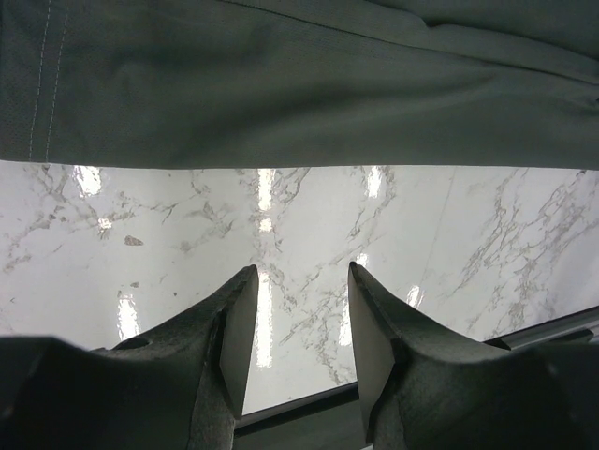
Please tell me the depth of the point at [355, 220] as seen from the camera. 27.7 centimetres
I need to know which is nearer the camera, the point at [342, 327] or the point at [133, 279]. The point at [133, 279]
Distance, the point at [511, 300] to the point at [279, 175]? 34.7 centimetres
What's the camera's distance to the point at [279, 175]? 23.5 centimetres
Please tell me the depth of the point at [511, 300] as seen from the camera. 43.0 centimetres
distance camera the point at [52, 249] 20.7 centimetres
